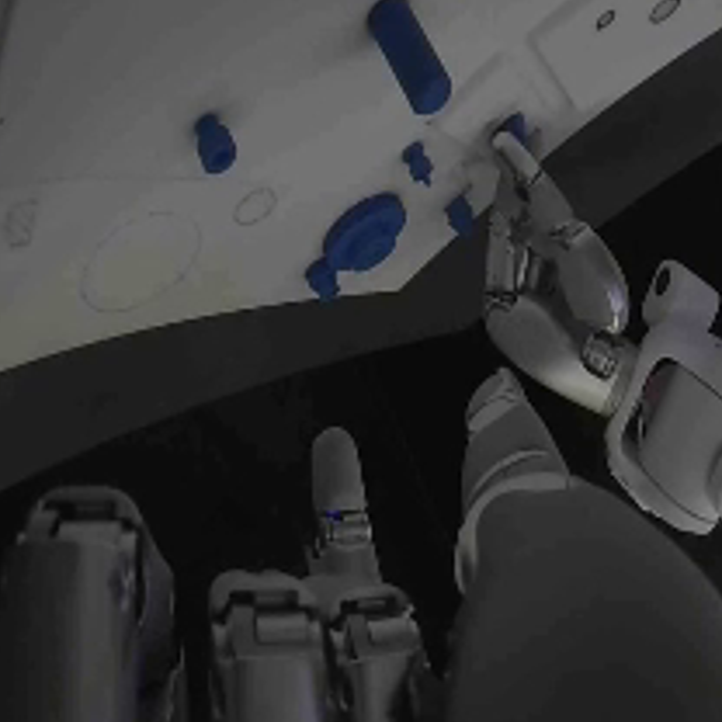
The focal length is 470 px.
1. How far is it from the surface at (494, 71) over to the surface at (175, 119), in millimeters? A rough figure will do.
about 170 millimeters
2. In terms of distance to the camera, which is greater: the surface at (557, 60) or the surface at (112, 147)?
the surface at (557, 60)
3. For the surface at (310, 324) and the surface at (119, 411), how much farther from the camera is the first, in millimeters? A rough figure will do.
about 105 millimeters
